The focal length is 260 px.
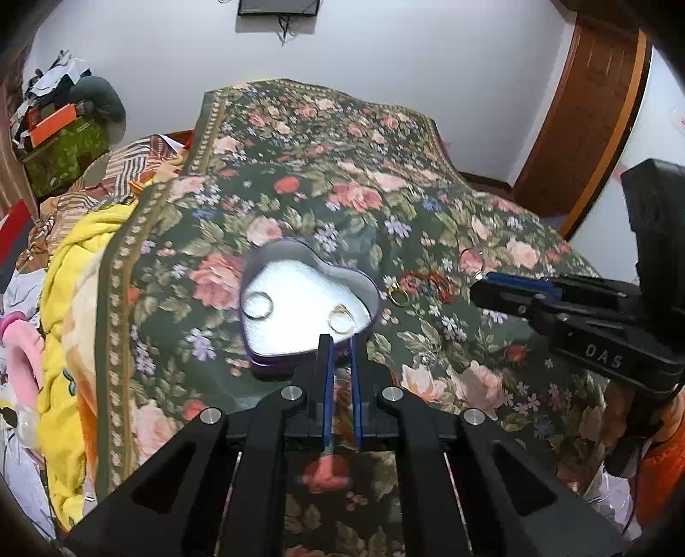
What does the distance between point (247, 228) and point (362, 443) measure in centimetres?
22.8

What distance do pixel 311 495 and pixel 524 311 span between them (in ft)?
0.532

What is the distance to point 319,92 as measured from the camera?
0.691m

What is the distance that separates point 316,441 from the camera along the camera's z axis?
6.5 cm

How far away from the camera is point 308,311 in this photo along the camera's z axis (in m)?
0.179

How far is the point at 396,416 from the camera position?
73mm

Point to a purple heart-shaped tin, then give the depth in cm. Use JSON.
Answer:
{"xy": [257, 274], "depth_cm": 19.0}

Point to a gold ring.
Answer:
(341, 322)

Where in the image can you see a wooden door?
[590,112]

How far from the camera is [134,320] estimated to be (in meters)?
0.167

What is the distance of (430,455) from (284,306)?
142mm

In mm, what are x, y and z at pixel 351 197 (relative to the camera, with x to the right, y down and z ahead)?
(8, -86, 280)

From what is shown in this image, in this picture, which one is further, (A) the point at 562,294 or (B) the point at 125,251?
(B) the point at 125,251

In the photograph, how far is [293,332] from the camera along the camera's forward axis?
0.166 m

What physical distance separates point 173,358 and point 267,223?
154mm

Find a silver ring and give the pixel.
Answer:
[472,260]

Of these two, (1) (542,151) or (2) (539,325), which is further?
(1) (542,151)

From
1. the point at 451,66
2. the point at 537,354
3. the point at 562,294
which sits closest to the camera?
the point at 562,294

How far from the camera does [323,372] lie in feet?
0.301

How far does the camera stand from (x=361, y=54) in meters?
1.081

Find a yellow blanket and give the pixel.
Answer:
(68, 291)

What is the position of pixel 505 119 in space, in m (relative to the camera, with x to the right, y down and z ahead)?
(1.256, -1.221, 1.493)
